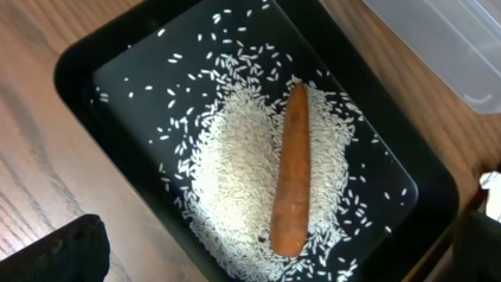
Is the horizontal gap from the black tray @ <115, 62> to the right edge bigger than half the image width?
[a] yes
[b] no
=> a
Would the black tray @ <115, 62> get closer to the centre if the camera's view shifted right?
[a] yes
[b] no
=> b
